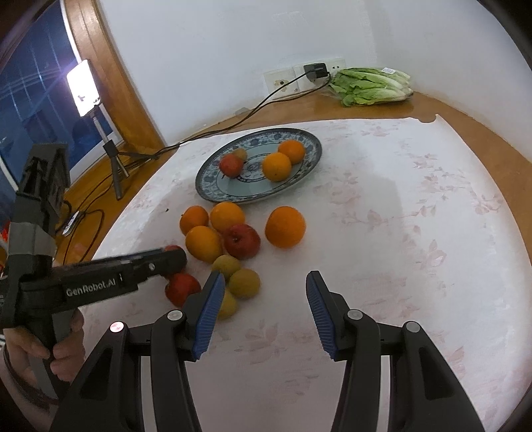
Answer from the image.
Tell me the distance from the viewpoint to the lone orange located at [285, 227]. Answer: About 16.1 cm.
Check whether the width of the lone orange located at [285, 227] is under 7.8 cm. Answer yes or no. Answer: Yes.
